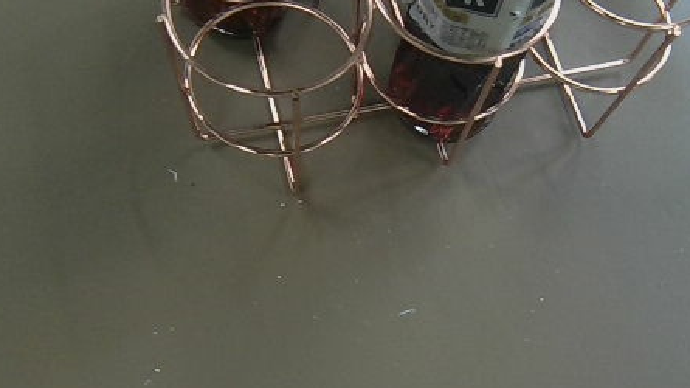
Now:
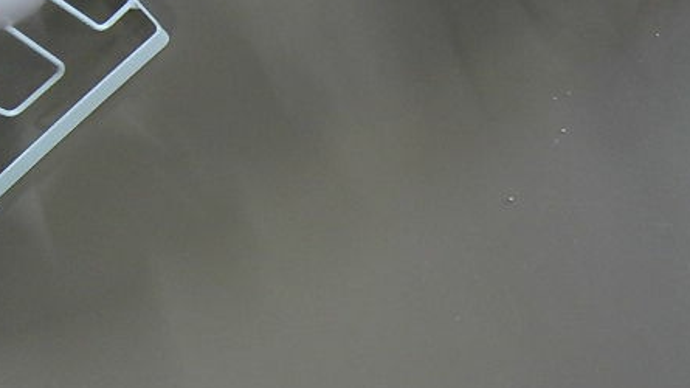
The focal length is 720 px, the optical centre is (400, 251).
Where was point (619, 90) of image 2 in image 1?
[227, 333]
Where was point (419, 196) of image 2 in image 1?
out of view
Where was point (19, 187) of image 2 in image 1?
out of view
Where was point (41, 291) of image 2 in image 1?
out of view
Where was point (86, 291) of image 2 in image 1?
out of view
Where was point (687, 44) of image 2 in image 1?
[308, 291]
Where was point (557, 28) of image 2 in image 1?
[173, 256]
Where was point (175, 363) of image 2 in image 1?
out of view
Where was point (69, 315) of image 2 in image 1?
out of view
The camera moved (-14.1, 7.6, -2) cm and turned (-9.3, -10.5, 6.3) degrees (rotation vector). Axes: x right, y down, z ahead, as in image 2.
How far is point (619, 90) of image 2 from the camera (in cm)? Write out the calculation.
Same point in image 1: (227, 333)
Lens distortion: small
Corrected for the turn = (227, 333) rotated by (9.3, 10.5, -6.3) degrees = (366, 226)
Shift in x = 366 - 619 = -253 px
Pixels from centre = 366 - 400 = -34 px
Depth = (focal length × move right - pixels from centre × move ahead) / shift = (720 × (-14.1) - (-34) × (-2)) / (-253) = (-10152 - 68) / (-253) = -10220 / (-253) = 40.4 cm
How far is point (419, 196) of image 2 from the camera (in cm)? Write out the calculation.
Same point in image 1: out of view, so can't triangulate
Depth by eye ≈ 40.2 cm
